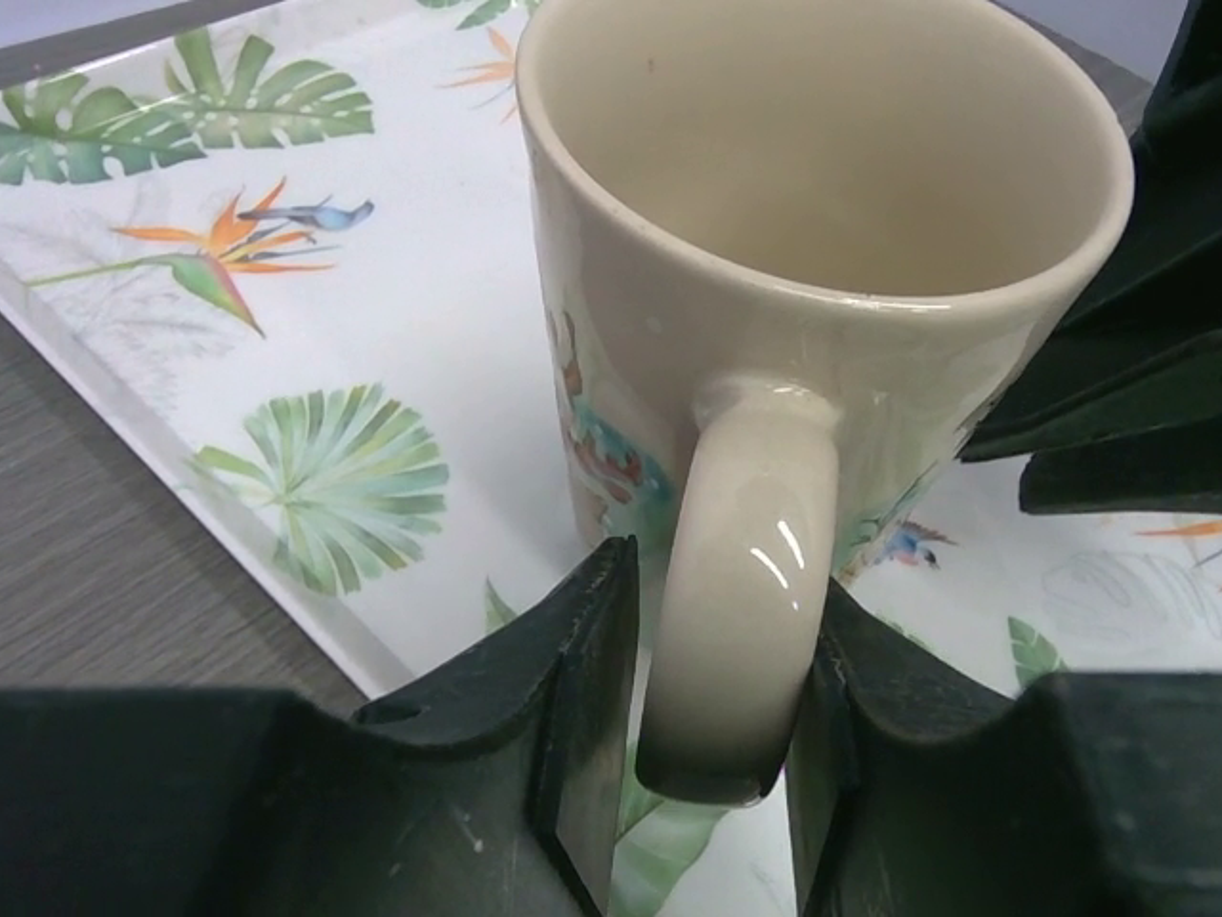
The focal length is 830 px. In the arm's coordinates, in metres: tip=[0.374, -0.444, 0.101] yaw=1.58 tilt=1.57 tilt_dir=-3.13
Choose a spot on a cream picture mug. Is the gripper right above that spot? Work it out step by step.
Cream picture mug: pixel (833, 170)
Where the gripper would land: (703, 562)
Offset right in the picture ≈ 0.024 m
Offset up in the picture ≈ 0.081 m
Picture right, in the arm's axes = (cos(yaw), sin(yaw)) = (cos(1.58), sin(1.58)) = (-0.009, 1.000)
Picture up, in the arm's axes = (-sin(yaw), cos(yaw)) = (-1.000, -0.009)
Move = offset right × picture right + offset up × picture up = 0.024 × (-0.009, 1.000) + 0.081 × (-1.000, -0.009) = (-0.081, 0.023) m
Target = tip + move = (0.374, -0.444) + (-0.081, 0.023) = (0.293, -0.421) m
Distance to move = √((-0.081)² + 0.023²) = 0.084 m
Lined up (within 0.02 m)? 0.084 ≥ 0.02, so no
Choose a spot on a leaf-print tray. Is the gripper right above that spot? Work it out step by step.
Leaf-print tray: pixel (226, 205)
Where the gripper would land: (703, 562)
Offset right in the picture ≈ -0.165 m
Offset up in the picture ≈ 0.175 m
Picture right, in the arm's axes = (cos(yaw), sin(yaw)) = (cos(1.58), sin(1.58)) = (-0.009, 1.000)
Picture up, in the arm's axes = (-sin(yaw), cos(yaw)) = (-1.000, -0.009)
Move = offset right × picture right + offset up × picture up = -0.165 × (-0.009, 1.000) + 0.175 × (-1.000, -0.009) = (-0.174, -0.167) m
Target = tip + move = (0.374, -0.444) + (-0.174, -0.167) = (0.200, -0.611) m
Distance to move = √((-0.174)² + (-0.167)²) = 0.241 m
Lined up (within 0.02 m)? 0.241 ≥ 0.02, so no
